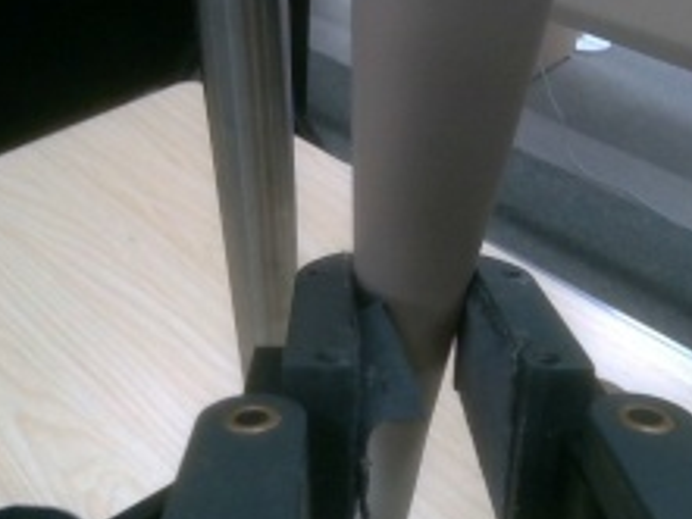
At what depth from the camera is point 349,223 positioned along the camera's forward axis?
57.6 cm

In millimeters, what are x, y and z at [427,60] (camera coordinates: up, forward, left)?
(20, 69, -8)

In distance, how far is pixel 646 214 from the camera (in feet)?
5.71

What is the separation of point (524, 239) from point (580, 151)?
0.44m

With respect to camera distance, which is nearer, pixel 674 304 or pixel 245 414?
pixel 245 414

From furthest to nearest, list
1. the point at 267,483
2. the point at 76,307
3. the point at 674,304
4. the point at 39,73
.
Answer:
the point at 674,304 → the point at 39,73 → the point at 76,307 → the point at 267,483

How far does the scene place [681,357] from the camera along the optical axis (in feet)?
1.61

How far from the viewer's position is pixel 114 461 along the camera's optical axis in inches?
15.94

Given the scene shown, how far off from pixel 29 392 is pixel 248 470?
42.7 centimetres

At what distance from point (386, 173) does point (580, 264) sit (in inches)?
63.41

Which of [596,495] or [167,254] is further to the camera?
[167,254]

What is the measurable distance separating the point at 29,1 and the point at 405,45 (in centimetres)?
72.0

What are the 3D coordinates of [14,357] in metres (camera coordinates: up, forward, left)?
(-0.067, 0.456, 0.223)

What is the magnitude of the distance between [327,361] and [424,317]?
0.078 feet

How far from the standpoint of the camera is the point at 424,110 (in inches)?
2.88

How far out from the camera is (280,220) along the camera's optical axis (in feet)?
0.50

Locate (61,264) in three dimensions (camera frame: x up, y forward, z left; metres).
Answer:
(-0.004, 0.523, 0.220)

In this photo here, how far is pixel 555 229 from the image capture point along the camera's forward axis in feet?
5.50

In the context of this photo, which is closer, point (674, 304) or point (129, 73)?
point (129, 73)

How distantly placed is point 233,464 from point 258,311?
0.348 ft

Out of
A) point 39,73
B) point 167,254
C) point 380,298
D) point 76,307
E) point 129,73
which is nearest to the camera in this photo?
point 380,298

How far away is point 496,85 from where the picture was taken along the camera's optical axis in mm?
72

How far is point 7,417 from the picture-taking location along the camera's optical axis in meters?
0.42
